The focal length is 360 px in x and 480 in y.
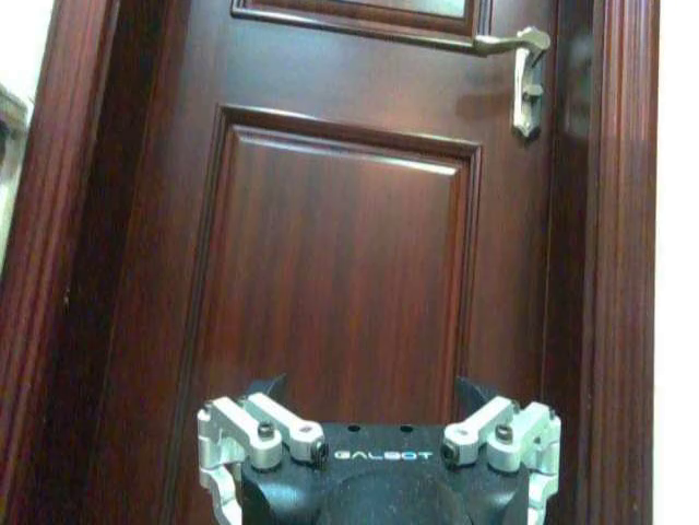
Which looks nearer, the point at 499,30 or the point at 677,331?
the point at 677,331

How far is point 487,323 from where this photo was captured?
1.796 feet

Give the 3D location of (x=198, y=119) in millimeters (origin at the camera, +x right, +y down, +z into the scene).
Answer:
(-265, -183, 582)

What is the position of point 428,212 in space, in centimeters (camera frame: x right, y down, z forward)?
(11.7, -6.5, 56.9)

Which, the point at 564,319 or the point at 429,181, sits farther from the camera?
the point at 429,181

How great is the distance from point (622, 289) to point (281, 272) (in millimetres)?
469

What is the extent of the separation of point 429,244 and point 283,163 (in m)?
0.258

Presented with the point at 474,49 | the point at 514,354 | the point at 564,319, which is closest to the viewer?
the point at 564,319

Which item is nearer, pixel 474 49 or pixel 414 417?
pixel 414 417

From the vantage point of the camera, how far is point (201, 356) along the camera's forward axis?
0.540 meters

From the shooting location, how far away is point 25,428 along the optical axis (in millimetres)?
420

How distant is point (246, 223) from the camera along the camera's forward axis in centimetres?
56.4

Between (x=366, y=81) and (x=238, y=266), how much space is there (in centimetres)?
31.3

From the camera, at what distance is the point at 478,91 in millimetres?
591

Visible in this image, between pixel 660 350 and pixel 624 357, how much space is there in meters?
0.059

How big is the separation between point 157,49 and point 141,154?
0.138m

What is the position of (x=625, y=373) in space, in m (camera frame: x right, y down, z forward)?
(0.329, 0.098, 0.427)

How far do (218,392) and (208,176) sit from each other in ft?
0.850

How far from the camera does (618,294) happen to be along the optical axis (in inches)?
17.33

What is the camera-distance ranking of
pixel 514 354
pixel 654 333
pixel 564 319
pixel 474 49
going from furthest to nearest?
pixel 474 49, pixel 514 354, pixel 564 319, pixel 654 333

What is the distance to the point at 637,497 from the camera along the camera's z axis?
1.335 ft

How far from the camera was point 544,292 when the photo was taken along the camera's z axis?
21.61 inches

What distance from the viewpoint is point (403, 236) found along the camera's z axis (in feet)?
1.850
